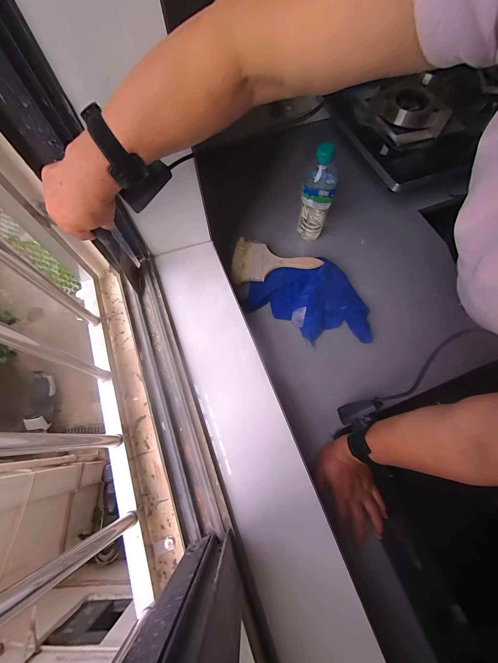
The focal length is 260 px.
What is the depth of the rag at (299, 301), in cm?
57.9
